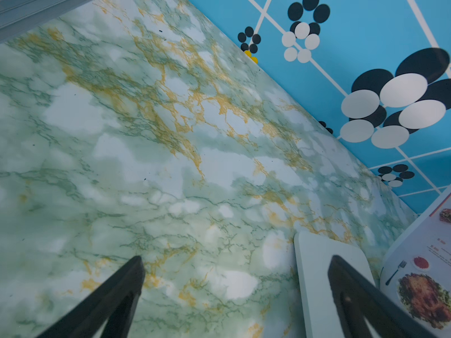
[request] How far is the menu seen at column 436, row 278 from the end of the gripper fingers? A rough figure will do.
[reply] ~33 centimeters
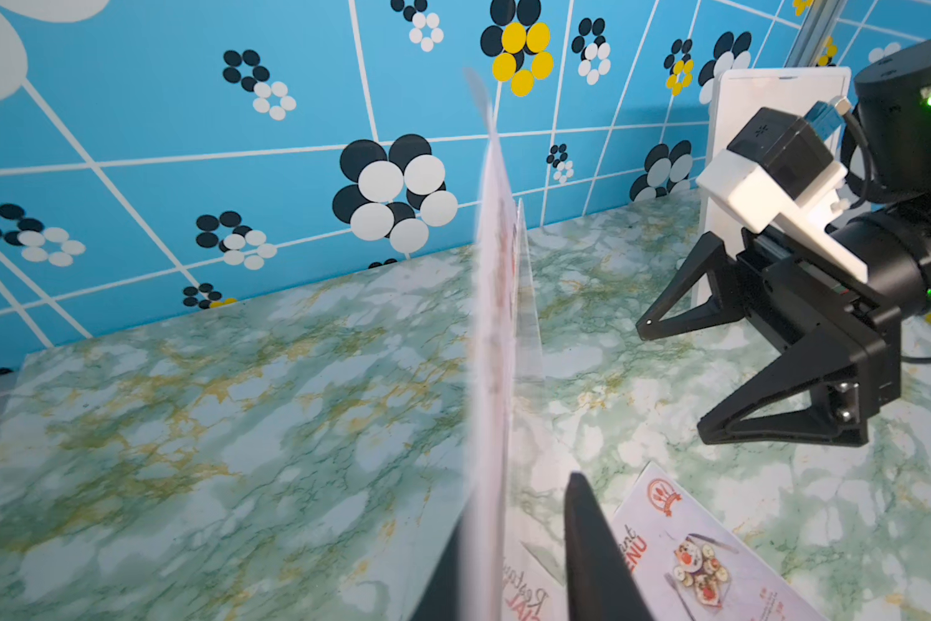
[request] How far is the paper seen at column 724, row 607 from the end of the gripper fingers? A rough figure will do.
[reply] ~39 centimeters
